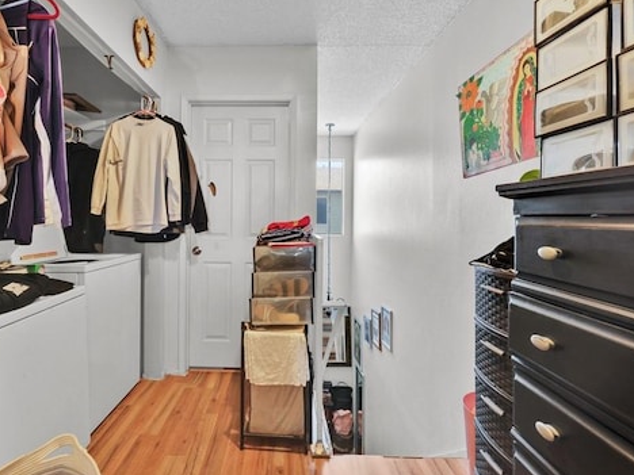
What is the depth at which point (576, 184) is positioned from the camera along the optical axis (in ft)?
2.53

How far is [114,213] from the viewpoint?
2076 millimetres

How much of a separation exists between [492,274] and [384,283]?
2821 mm

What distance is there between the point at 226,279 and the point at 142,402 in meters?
1.02

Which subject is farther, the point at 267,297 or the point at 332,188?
the point at 332,188

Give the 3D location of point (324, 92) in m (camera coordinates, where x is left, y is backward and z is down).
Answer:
(-0.06, -3.88, -1.57)

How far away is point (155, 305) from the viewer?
2.61 metres

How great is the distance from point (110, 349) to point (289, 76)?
2265 millimetres

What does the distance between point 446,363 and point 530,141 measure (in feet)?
4.74

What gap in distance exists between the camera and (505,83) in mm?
1857

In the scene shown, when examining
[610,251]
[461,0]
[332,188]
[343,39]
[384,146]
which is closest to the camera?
[610,251]

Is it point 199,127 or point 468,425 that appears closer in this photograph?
point 468,425

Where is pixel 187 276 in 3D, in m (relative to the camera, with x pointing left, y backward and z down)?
(1.03, -2.81, 0.31)

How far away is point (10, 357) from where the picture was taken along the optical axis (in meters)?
1.08

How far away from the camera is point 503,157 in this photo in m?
1.89

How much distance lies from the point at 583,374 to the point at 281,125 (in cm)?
252

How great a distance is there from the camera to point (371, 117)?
4643 mm

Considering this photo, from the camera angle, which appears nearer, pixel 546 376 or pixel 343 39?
pixel 546 376

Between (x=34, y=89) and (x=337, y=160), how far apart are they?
5.22m

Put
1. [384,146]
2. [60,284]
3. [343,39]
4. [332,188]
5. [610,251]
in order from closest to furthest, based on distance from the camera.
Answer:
[610,251] < [60,284] < [343,39] < [384,146] < [332,188]

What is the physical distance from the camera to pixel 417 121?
3121 mm

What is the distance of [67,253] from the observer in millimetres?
2210

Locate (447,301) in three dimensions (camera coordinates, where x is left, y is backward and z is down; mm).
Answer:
(-816, -2493, 399)
